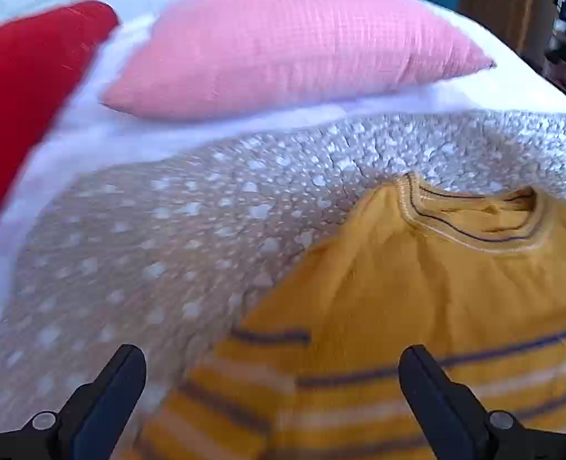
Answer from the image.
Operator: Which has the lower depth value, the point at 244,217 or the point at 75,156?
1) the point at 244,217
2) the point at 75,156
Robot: 1)
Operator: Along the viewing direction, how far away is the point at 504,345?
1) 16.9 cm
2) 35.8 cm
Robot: 1)
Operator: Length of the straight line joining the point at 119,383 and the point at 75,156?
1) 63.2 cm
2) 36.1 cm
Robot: 2)
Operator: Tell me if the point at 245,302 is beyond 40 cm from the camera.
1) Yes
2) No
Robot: 2)
